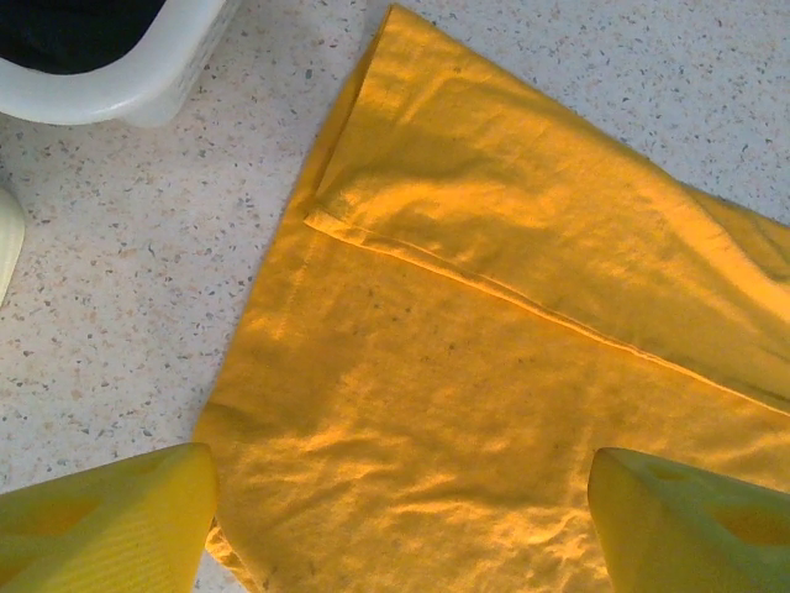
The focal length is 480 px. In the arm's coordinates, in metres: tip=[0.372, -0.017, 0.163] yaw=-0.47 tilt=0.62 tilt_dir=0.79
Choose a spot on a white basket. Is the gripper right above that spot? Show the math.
White basket: at (143, 87)
Where the gripper would land: (337, 399)
Offset right in the picture ≈ -0.065 m
Offset up in the picture ≈ 0.097 m
Picture right, in the arm's axes = (cos(yaw), sin(yaw)) = (cos(-0.47), sin(-0.47)) = (0.892, -0.453)
Picture up, in the arm's axes = (-sin(yaw), cos(yaw)) = (0.453, 0.892)
Move = offset right * picture right + offset up * picture up = -0.065 * (0.892, -0.453) + 0.097 * (0.453, 0.892) = (-0.014, 0.116) m
Goal = tip + move = (0.372, -0.017) + (-0.014, 0.116) = (0.358, 0.099) m
Length of the move = sqrt((-0.014)^2 + 0.116^2) = 0.117 m
Lined up (within 0.02 m)? 0.117 >= 0.02, so no
